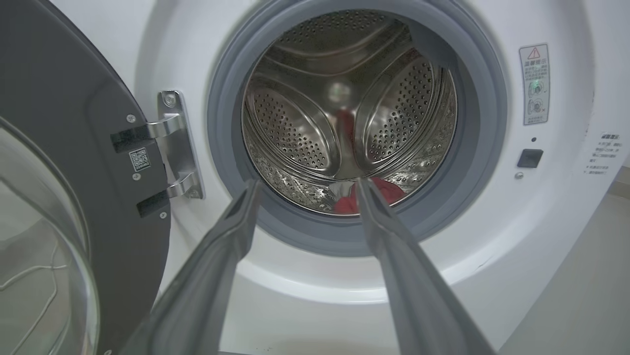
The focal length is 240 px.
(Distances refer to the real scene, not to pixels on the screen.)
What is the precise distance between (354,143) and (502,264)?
447mm

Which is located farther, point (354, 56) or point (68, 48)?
point (354, 56)

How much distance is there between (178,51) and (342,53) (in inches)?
16.56

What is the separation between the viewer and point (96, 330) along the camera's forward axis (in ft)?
0.533

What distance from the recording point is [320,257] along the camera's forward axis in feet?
1.239

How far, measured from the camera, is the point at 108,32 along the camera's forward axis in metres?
0.236

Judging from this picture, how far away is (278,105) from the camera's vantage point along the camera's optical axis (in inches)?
25.65

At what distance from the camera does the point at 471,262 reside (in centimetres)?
34.0

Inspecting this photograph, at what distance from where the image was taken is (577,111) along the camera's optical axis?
237 millimetres

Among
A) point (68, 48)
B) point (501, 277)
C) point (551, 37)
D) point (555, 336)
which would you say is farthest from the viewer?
point (555, 336)

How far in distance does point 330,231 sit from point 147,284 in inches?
9.72

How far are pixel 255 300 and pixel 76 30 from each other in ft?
1.340

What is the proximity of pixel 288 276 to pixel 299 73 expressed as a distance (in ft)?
1.530

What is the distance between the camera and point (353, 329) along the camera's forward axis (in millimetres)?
425

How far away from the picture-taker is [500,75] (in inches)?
9.36

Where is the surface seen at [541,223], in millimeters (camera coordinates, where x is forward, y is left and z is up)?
(290, -283, -65)

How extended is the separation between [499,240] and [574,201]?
0.308 feet

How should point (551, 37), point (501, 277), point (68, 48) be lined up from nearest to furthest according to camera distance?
1. point (68, 48)
2. point (551, 37)
3. point (501, 277)

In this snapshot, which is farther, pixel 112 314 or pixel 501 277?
pixel 501 277

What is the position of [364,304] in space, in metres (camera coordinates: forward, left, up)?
(0.388, -0.083, -0.216)

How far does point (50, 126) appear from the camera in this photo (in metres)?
0.176

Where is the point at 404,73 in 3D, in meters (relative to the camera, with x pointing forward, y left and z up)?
(0.609, -0.231, 0.246)

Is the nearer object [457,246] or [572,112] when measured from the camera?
[572,112]
